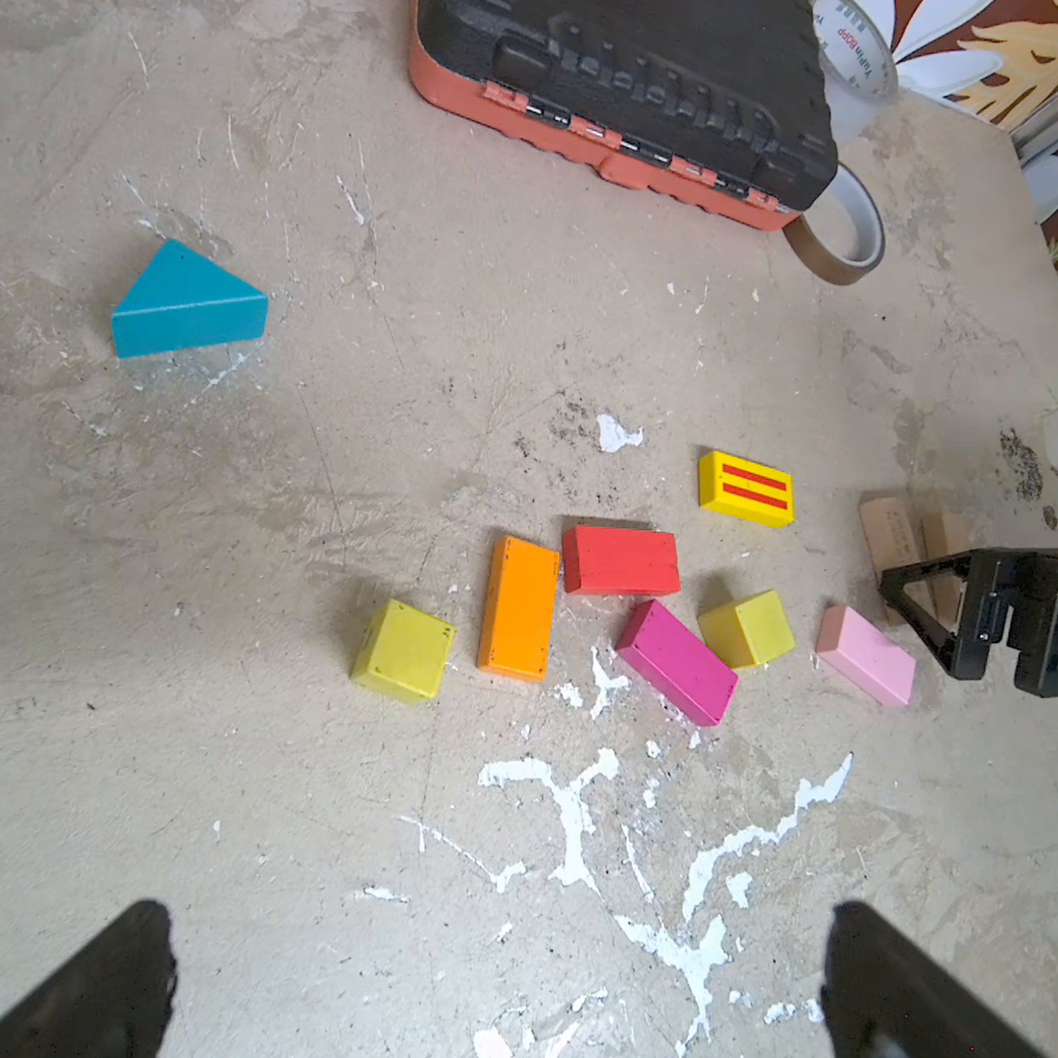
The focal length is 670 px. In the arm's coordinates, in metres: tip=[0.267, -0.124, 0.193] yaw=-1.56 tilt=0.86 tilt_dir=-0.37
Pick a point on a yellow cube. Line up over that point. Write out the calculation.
Yellow cube: at (407, 638)
Spot straight below the gripper: (297, 855)
Error right in the picture ~ 0.030 m
Error up in the picture ~ 0.076 m
Picture right, in the arm's axes = (cos(yaw), sin(yaw)) = (cos(-1.56), sin(-1.56)) = (0.011, -1.000)
Picture up, in the arm's axes = (-sin(yaw), cos(yaw)) = (1.000, 0.011)
Move = error right * picture right + error up * picture up = 0.030 * (0.011, -1.000) + 0.076 * (1.000, 0.011) = (0.076, -0.029) m
New position = tip + move = (0.267, -0.124) + (0.076, -0.029) = (0.343, -0.153) m
Distance to move = sqrt(0.076**2 + (-0.029)**2) = 0.081 m
Lined up before the move (within 0.02 m)? 0.081 >= 0.02, so no
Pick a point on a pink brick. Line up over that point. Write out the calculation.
Pink brick: at (663, 650)
Spot straight below the gripper: (297, 855)
Error right in the picture ~ 0.164 m
Error up in the picture ~ 0.083 m
Picture right, in the arm's axes = (cos(yaw), sin(yaw)) = (cos(-1.56), sin(-1.56)) = (0.011, -1.000)
Picture up, in the arm's axes = (-sin(yaw), cos(yaw)) = (1.000, 0.011)
Move = error right * picture right + error up * picture up = 0.164 * (0.011, -1.000) + 0.083 * (1.000, 0.011) = (0.085, -0.163) m
New position = tip + move = (0.267, -0.124) + (0.085, -0.163) = (0.352, -0.287) m
Distance to move = sqrt(0.085**2 + (-0.163)**2) = 0.184 m
Lined up before the move (within 0.02 m)? 0.184 >= 0.02, so no
